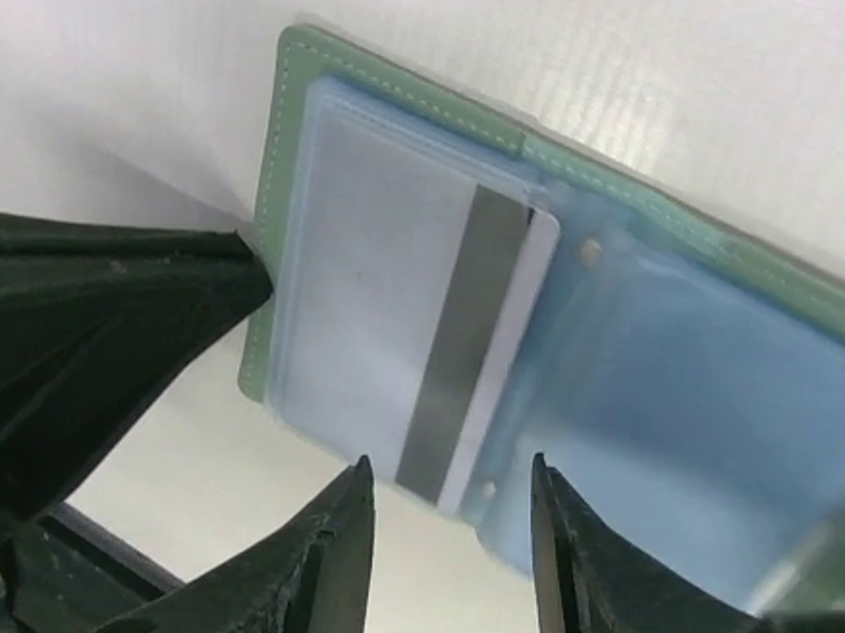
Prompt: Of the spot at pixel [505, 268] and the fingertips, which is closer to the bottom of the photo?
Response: the fingertips

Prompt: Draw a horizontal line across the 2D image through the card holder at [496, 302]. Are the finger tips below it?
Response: yes

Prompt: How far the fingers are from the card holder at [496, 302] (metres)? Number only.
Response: 0.043

